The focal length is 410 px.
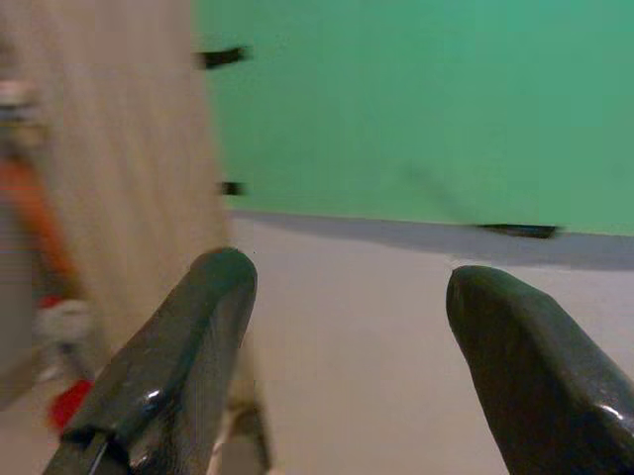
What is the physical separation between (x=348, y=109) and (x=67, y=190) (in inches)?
25.13

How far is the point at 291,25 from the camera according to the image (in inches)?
15.26

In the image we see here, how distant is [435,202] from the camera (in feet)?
1.401

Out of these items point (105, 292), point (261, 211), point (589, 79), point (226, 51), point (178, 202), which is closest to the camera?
point (589, 79)

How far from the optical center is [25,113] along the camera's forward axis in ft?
2.370

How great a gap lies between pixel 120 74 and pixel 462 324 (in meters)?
0.705

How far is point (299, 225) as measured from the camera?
1.621 ft

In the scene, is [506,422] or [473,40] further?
[473,40]

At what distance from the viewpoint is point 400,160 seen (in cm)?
41.8

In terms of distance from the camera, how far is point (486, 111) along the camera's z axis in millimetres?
376

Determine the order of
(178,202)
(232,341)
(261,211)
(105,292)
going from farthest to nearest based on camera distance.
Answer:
1. (105,292)
2. (178,202)
3. (261,211)
4. (232,341)

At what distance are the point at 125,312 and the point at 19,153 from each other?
39.2cm

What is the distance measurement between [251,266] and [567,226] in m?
0.400

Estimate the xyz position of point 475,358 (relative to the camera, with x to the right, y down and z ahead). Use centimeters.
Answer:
(3.5, 2.7, 9.0)

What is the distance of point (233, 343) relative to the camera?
0.285 ft

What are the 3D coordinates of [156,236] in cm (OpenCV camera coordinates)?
(-31.1, -0.5, 76.6)

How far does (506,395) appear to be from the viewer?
7.6 centimetres

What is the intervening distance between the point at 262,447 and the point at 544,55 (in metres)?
0.825

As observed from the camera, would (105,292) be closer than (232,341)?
No

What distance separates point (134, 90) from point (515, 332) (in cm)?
71.1

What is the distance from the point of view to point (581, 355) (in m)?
0.062

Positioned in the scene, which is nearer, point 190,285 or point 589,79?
point 190,285

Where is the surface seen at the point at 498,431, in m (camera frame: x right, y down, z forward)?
(0.036, 0.038, 0.080)
